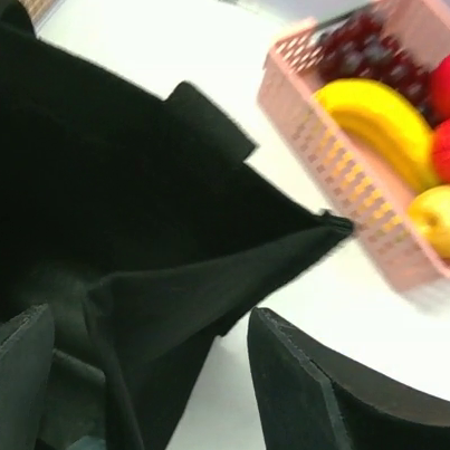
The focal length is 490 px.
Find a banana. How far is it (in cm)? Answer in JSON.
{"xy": [364, 105], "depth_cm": 48.8}
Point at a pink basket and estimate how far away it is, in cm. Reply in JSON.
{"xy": [367, 194], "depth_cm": 45.5}
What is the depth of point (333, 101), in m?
0.497
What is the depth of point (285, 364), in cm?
10.6
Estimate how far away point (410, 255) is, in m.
0.440
